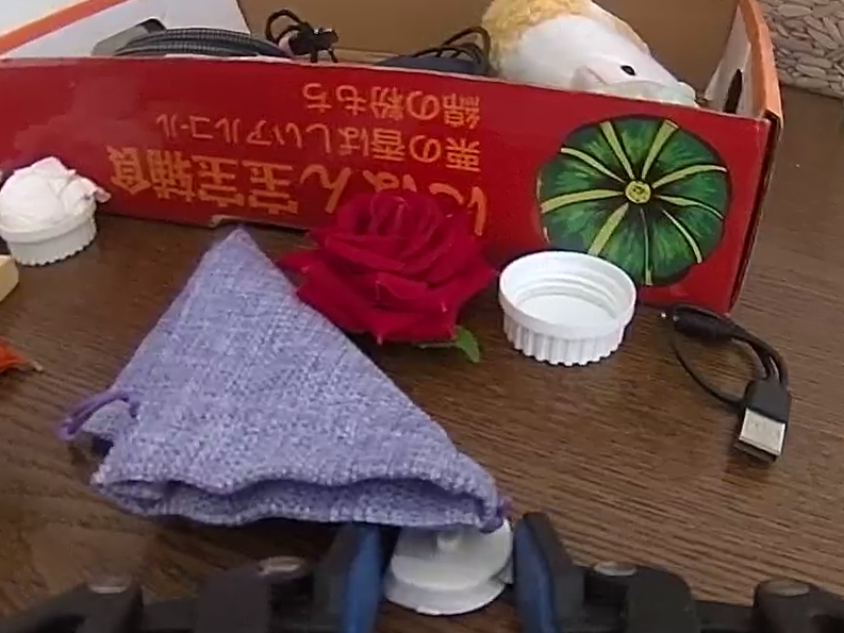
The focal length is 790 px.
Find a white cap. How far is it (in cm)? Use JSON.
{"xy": [565, 309], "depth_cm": 23.2}
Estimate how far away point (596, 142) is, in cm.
22.6
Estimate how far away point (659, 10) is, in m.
0.398
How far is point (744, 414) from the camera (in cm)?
20.3
